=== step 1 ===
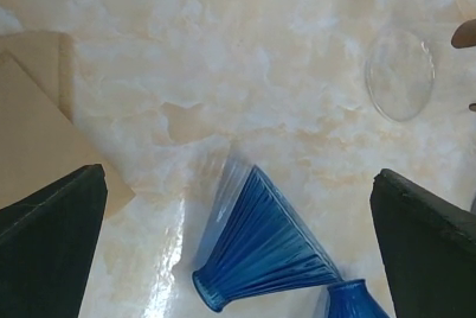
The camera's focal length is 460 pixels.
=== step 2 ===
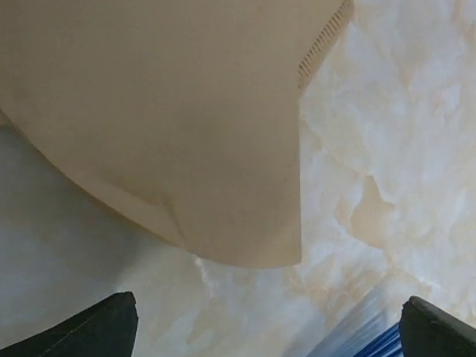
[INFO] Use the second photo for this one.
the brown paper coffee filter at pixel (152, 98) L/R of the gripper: left
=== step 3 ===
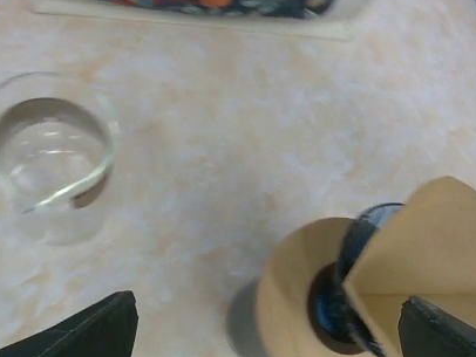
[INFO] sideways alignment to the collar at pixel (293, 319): 1.8 cm to the right
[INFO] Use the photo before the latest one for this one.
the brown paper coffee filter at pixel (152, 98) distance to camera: 14.6 cm
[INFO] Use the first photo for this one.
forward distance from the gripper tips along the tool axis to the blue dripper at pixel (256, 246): 4.5 cm
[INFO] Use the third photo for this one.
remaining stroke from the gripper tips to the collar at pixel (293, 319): 6.7 cm
